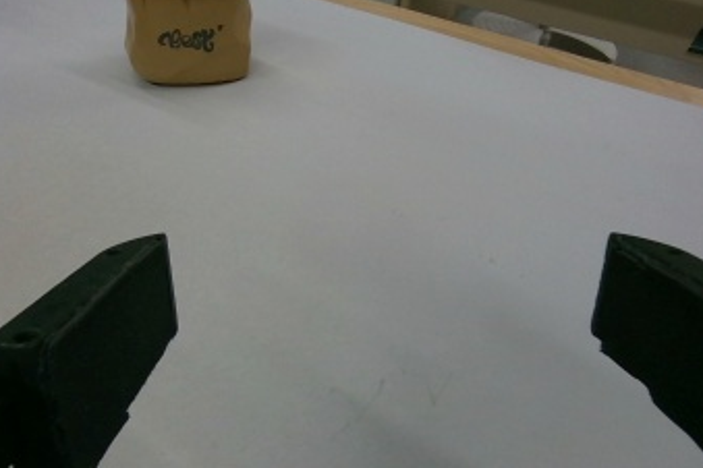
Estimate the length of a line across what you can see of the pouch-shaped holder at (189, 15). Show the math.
True size ~ 7.3 cm
Edge pixels: (127, 27), (249, 27)
Apparent size = 249 - 127 = 122 px
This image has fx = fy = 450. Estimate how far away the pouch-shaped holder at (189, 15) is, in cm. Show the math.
Distance from the camera = focal length * true size / apparent size = 450 * 7.3 / 122 = 26.9 cm
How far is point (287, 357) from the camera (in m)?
0.16
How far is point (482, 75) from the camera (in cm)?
34.0
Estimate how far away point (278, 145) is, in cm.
25.5
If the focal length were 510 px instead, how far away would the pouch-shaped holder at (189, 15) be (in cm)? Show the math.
Distance from the camera = focal length * true size / apparent size = 510 * 7.3 / 122 = 30.5 cm
